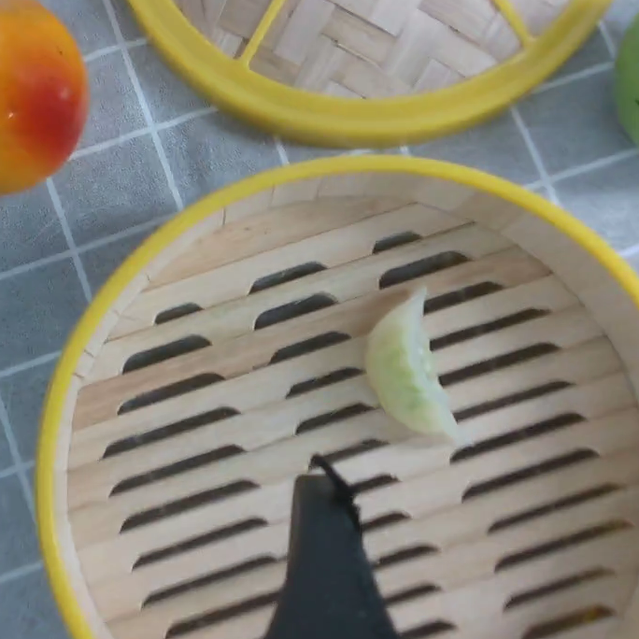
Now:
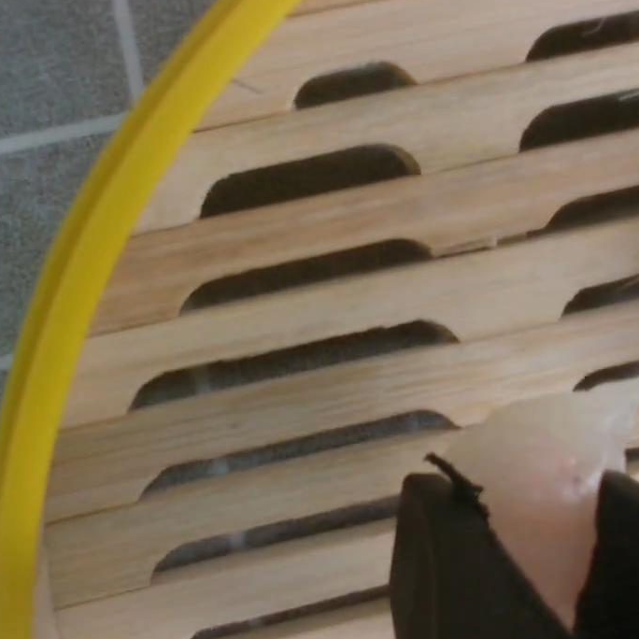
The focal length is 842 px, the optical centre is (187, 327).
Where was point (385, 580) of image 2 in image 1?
[222, 537]
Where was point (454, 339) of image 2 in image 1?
[238, 412]
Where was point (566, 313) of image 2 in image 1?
[287, 396]
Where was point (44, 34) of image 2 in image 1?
[43, 310]
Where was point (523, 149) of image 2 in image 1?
[255, 329]
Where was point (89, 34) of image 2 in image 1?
[62, 307]
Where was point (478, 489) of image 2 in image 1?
on the gripper
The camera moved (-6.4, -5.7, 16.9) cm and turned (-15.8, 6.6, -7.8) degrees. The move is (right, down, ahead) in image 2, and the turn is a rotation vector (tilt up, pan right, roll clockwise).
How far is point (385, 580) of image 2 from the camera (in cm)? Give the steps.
Match in image 1: (222, 537)
Lens distortion: small
Corrected for the turn = (222, 537) rotated by (15.8, -6.6, 7.8) degrees = (112, 297)
Parallax in y = 297 - 580 = -283 px
Pixels from centre = 297 - 327 = -30 px
Depth = (focal length * move down - pixels from centre * move ahead) / parallax = (842 * (-5.7) - (-30) * 16.9) / (-283) = (-4799.4 - (-507)) / (-283) = -4292.4 / (-283) = 15.2 cm
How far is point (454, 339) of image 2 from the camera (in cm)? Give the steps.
Match in image 1: (238, 412)
Lens distortion: small
Corrected for the turn = (238, 412) rotated by (15.8, -6.6, 7.8) degrees = (144, 178)
Parallax in x = 144 - 454 = -310 px
Pixels from centre = 144 - 187 = -43 px
Depth = (focal length * move right - pixels from centre * move ahead) / parallax = (842 * (-6.4) - (-43) * 16.9) / (-310) = (-5388.8 - (-726.7)) / (-310) = -4662.1 / (-310) = 15.0 cm
